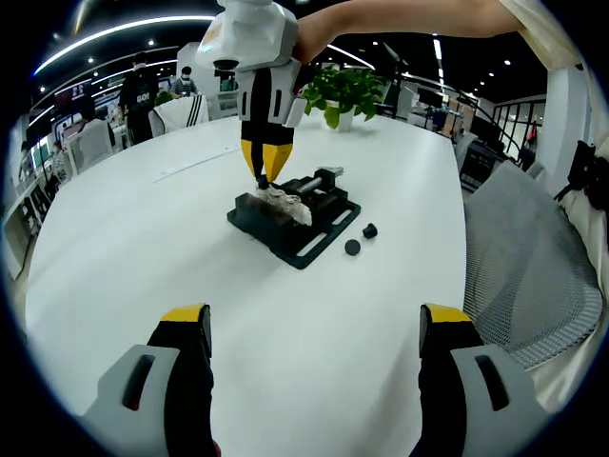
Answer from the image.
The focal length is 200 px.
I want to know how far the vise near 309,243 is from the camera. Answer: Roughly 23.7cm from the viewpoint.
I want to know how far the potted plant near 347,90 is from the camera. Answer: Roughly 64.3cm from the viewpoint.
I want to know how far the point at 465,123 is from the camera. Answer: Roughly 351.1cm from the viewpoint.
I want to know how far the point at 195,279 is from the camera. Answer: Roughly 17.9cm from the viewpoint.
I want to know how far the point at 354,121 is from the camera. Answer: Roughly 109.4cm from the viewpoint.
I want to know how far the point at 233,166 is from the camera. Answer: Roughly 41.1cm from the viewpoint.
